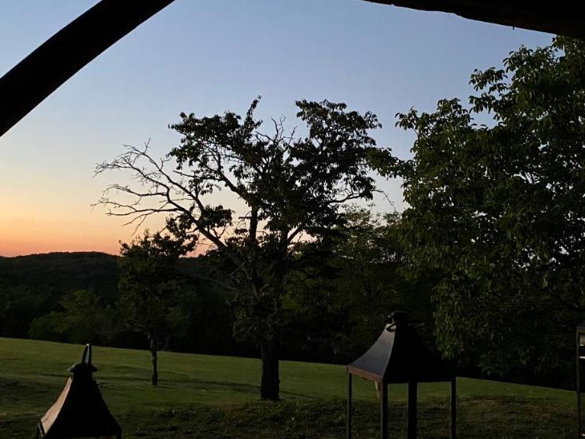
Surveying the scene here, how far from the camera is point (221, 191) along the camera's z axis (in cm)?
1061

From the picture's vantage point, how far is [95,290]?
12465mm

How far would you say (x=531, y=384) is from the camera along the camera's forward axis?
1228cm

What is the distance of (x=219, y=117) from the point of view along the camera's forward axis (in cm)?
1057

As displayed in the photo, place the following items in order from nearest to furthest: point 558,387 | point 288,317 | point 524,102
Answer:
point 524,102 → point 288,317 → point 558,387

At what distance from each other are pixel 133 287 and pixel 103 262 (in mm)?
4672

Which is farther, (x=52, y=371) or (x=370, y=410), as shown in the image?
(x=52, y=371)

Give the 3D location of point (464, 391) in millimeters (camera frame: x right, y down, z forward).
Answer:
(2490, 2482, 9661)

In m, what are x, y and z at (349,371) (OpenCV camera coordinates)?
(0.18, 0.48, 2.12)

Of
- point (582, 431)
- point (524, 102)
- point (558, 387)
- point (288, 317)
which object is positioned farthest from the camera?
point (558, 387)

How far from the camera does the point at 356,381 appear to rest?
1200 cm

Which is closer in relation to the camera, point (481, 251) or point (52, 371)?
point (481, 251)

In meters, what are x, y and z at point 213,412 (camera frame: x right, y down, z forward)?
(-0.94, 2.31, 8.13)

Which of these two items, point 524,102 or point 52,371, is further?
point 52,371

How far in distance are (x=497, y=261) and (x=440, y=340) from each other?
4.19 feet

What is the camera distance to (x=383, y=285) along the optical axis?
36.8 ft

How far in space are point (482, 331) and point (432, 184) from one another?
6.43 ft

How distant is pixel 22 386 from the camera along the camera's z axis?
9.13m

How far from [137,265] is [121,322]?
4.19 feet

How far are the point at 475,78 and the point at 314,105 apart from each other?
109 inches

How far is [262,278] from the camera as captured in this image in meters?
10.5

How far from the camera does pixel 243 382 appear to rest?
38.8ft

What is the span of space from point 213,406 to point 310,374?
5.12 meters
